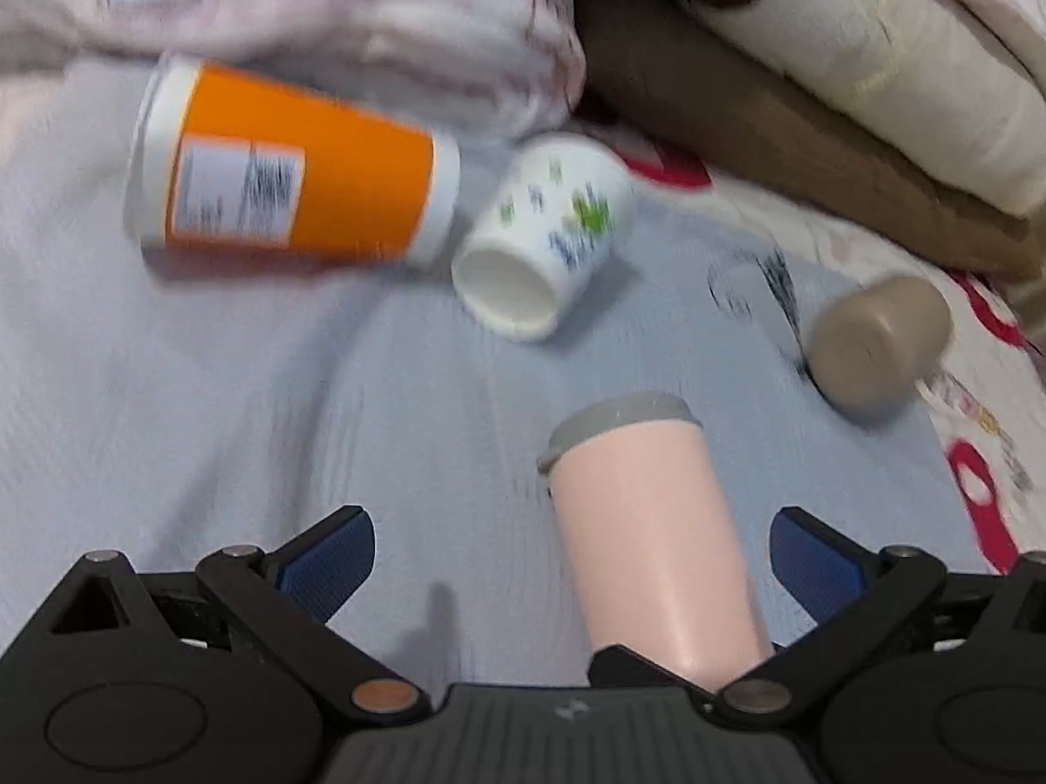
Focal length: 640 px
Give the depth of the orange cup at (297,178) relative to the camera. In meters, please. ~0.226 meters
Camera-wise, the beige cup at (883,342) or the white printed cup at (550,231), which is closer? the white printed cup
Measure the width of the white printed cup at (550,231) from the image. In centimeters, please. ~6.0 centimeters
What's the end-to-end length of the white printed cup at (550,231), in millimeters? ~107 millimeters
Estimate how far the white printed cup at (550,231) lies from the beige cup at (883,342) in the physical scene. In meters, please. ~0.210 meters
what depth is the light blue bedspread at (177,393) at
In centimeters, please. ~21.0 centimeters
